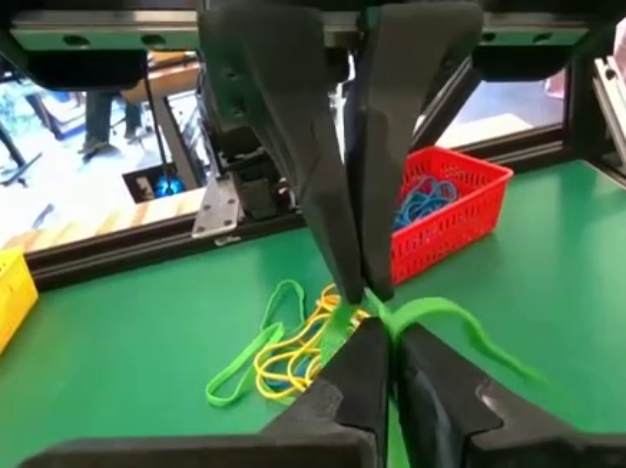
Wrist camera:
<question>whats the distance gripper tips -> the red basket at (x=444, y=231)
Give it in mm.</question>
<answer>287 millimetres</answer>
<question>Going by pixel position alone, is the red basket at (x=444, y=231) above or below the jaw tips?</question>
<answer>above</answer>
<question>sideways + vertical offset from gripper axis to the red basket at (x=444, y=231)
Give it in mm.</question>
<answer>69 millimetres to the right, then 52 millimetres down</answer>
